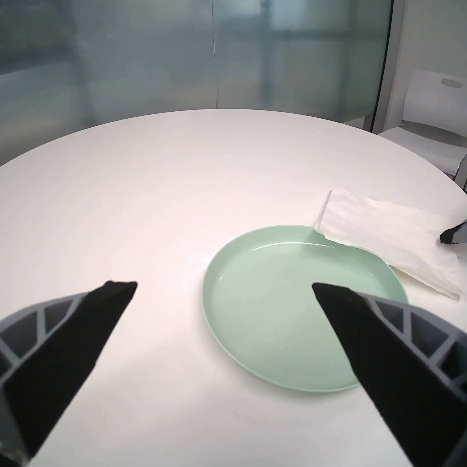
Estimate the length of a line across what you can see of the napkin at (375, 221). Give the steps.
Real size ≈ 18.7 cm
Opposite edges: (328, 198), (458, 262)
Size in pixels = √((458 − 328)² + (262 − 198)²) = 145 px
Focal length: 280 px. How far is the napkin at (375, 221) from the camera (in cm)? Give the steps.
Distance = focal length × real size ÷ size in pixels = 280 × 18.7 ÷ 145 = 36.1 cm
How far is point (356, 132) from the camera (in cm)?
66.7
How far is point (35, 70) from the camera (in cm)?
70.1
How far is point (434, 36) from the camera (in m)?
1.52
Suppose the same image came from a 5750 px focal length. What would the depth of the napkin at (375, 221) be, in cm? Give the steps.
Distance = focal length × real size ÷ size in pixels = 5750 × 18.7 ÷ 145 = 741.6 cm
